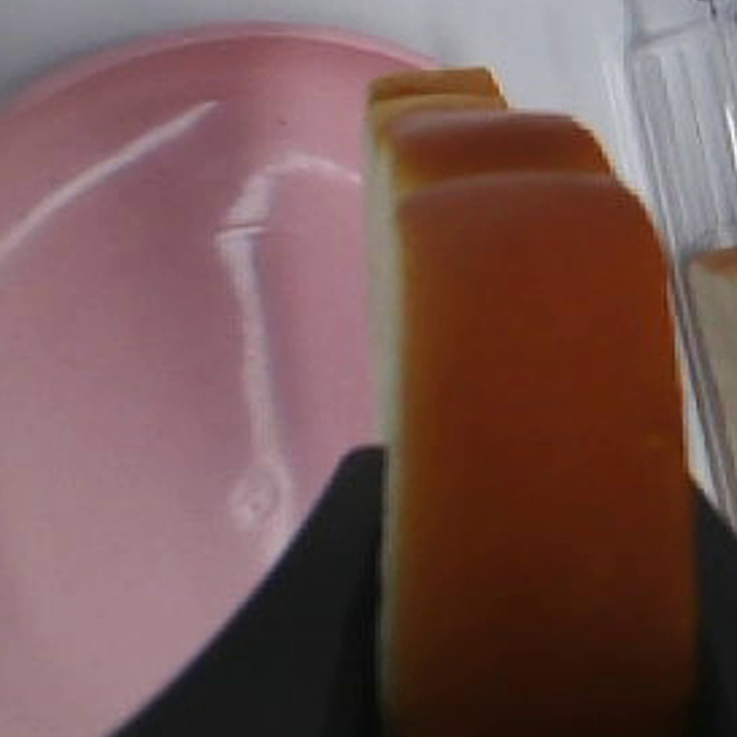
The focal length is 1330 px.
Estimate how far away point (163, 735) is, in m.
0.074
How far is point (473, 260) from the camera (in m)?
0.082
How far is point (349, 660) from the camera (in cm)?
8.3
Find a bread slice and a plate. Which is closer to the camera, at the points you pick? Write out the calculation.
Bread slice: at (541, 630), depth ≈ 7.8 cm
Plate: at (71, 392), depth ≈ 28.2 cm
Comparison: 7.8 < 28.2
Closer: bread slice
